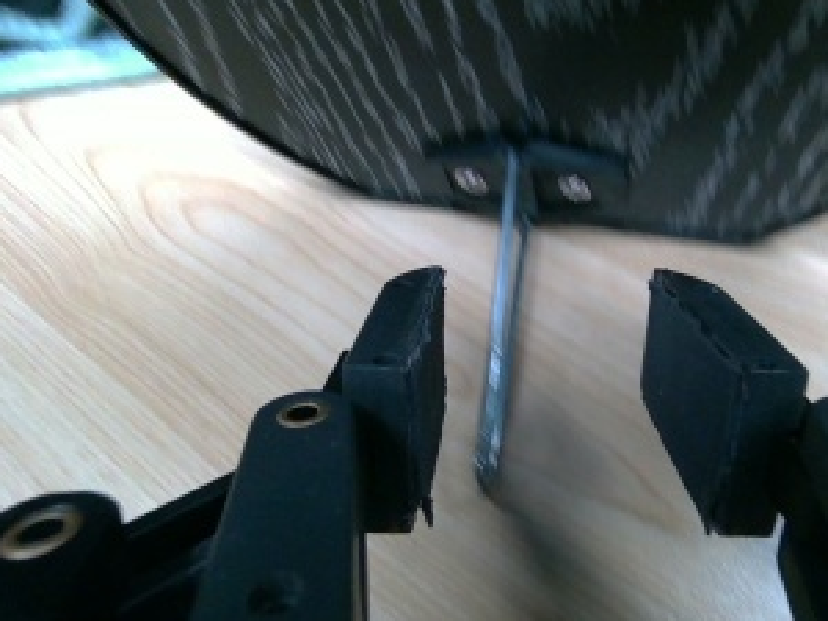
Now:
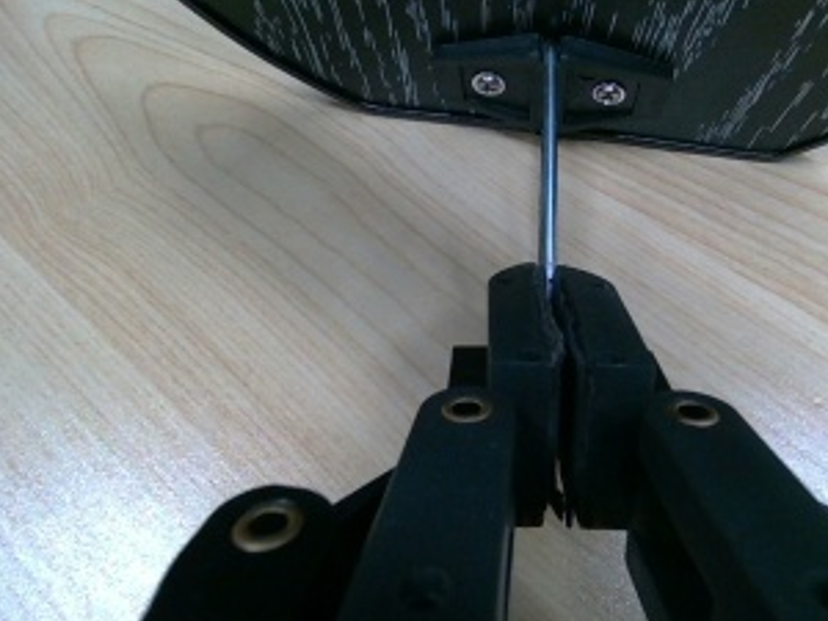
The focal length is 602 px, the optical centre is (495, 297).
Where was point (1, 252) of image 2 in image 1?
[27, 317]
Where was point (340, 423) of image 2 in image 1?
hidden
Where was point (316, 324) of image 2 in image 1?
[281, 349]
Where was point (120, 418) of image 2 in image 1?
[122, 436]
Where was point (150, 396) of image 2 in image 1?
[147, 417]
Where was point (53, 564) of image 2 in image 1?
hidden
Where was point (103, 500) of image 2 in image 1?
hidden
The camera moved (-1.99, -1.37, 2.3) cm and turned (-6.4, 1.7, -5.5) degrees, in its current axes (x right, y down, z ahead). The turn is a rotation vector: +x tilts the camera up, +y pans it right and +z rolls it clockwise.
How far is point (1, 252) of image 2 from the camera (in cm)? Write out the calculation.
Match in image 1: (27, 317)
Lens distortion: small
Corrected for the turn = (27, 317) rotated by (6.4, -1.7, 5.5) degrees = (-2, 202)
Shift in y = 202 - 252 = -50 px
Pixels from centre = 202 - 297 = -95 px
Depth = (focal length * move down - pixels from centre * move ahead) / shift = (602 * (-1.37) - (-95) * 2.3) / (-50) = (-824.74 - (-218.5)) / (-50) = -606.24 / (-50) = 12.1 cm
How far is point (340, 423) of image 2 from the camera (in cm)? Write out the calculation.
Match in image 1: hidden, so can't triangulate
Depth by eye: about 10.6 cm
